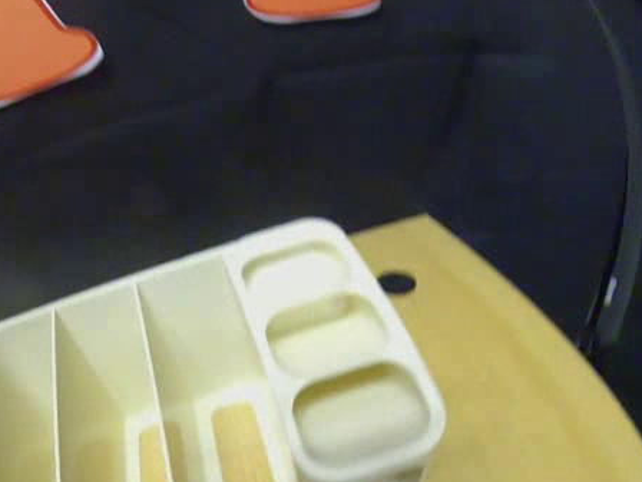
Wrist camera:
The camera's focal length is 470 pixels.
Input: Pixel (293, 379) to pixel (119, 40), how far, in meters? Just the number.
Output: 0.387
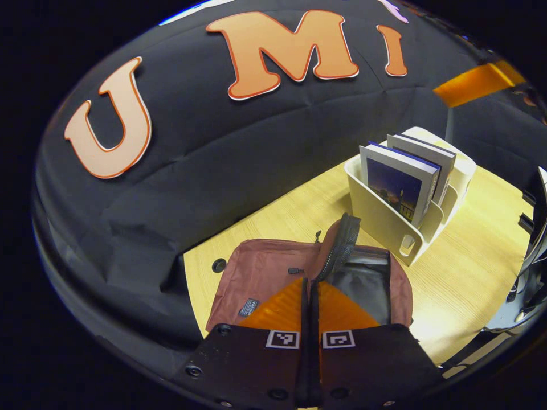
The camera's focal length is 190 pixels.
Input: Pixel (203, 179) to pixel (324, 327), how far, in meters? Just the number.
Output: 0.433
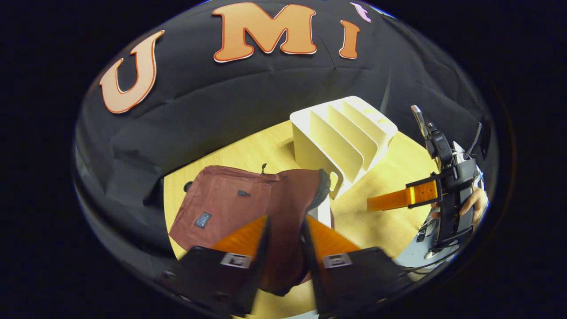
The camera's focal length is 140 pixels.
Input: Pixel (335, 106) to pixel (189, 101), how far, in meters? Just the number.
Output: 0.494
